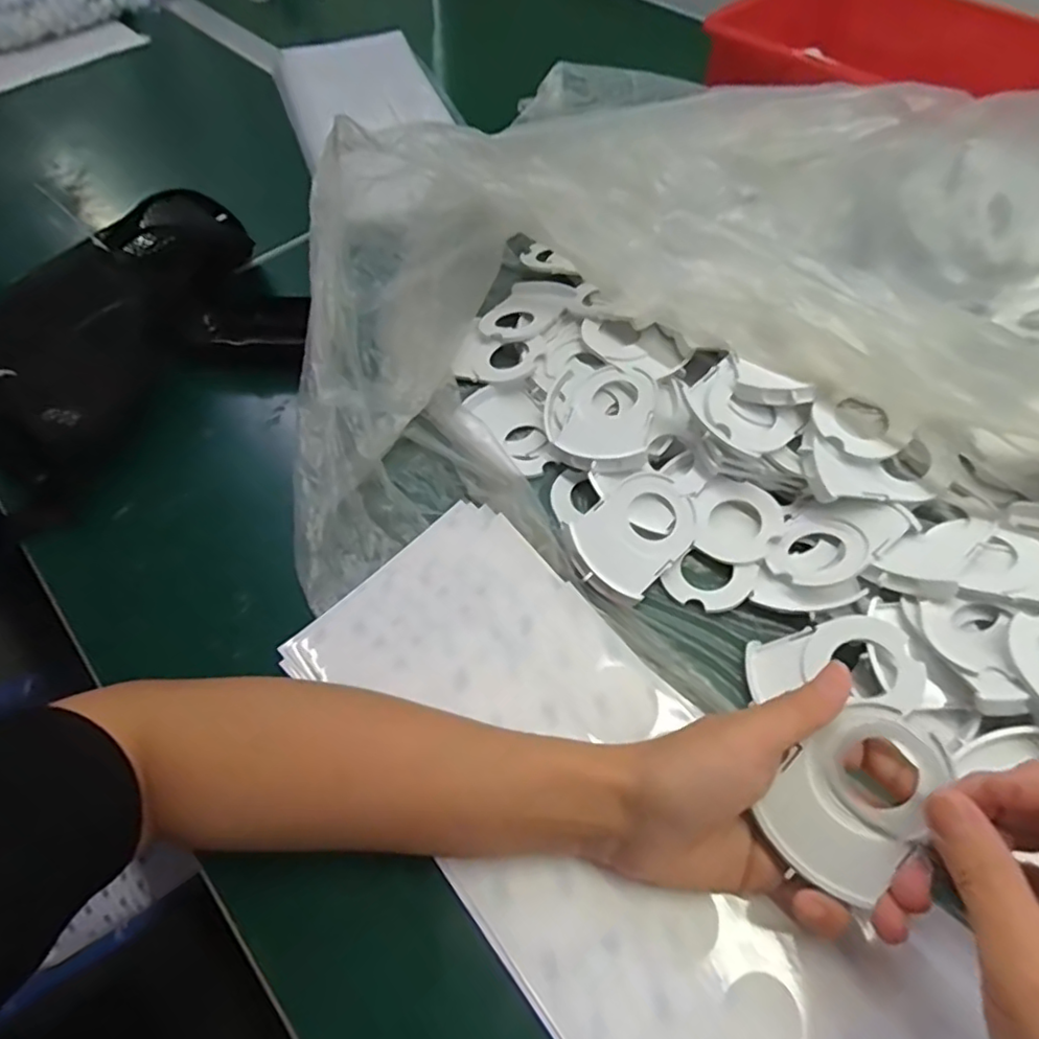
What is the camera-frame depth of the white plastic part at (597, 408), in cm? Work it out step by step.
Edge pixels: (550, 440), (651, 440)
True span across the view ≈ 6.5 cm
Span in pixels = 651 - 550 = 101 px
Focal length ≈ 640 px
Depth = focal length × true span / span in pixels = 640 × 6.5 / 101 = 41.2 cm
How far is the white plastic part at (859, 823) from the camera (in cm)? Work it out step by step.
Edge pixels: (921, 728), (797, 876)
True span across the view ≈ 7.8 cm
Span in pixels = √((921 - 797)² + (876 - 728)²) = 193 px
Depth = focal length × true span / span in pixels = 640 × 7.8 / 193 = 25.9 cm
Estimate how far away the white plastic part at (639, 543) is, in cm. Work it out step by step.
Edge pixels: (591, 573), (676, 488)
True span across the view ≈ 7.0 cm
Span in pixels = √((676 - 591)² + (573 - 488)²) = 120 px
Depth = focal length × true span / span in pixels = 640 × 7.0 / 120 = 37.3 cm
